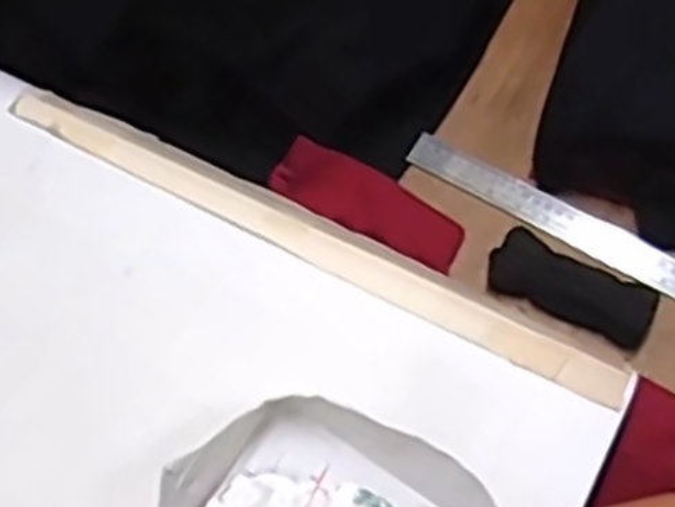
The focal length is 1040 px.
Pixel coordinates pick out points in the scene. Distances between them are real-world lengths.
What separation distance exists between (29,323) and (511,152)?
1.263 feet

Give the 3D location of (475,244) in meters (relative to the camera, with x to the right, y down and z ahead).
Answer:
(0.107, -0.007, 0.801)

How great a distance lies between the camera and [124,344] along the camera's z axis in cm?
64.5

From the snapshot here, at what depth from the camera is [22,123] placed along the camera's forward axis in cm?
69.5

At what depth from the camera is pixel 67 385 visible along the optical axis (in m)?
0.642

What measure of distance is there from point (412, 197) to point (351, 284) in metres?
0.199

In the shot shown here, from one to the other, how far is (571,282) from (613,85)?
0.528ft

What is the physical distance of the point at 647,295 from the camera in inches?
30.00

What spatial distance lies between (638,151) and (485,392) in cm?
25.4

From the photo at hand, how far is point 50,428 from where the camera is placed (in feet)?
2.082

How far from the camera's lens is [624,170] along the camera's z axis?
766mm

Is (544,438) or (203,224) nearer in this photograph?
(544,438)

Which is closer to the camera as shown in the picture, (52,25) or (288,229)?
(288,229)

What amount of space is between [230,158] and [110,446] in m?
0.280

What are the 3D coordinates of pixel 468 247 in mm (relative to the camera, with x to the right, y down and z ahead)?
(102, -5, 802)

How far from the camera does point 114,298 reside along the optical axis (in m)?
0.652

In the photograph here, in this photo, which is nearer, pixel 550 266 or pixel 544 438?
pixel 544 438

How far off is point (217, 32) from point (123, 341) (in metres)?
0.212

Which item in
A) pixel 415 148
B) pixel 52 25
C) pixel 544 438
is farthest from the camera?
pixel 415 148

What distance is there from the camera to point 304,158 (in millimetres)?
809

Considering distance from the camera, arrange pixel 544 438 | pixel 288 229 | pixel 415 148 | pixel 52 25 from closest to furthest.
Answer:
pixel 544 438
pixel 288 229
pixel 52 25
pixel 415 148

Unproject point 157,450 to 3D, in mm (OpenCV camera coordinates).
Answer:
(-103, 114, 623)

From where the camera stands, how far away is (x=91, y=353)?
64.6cm
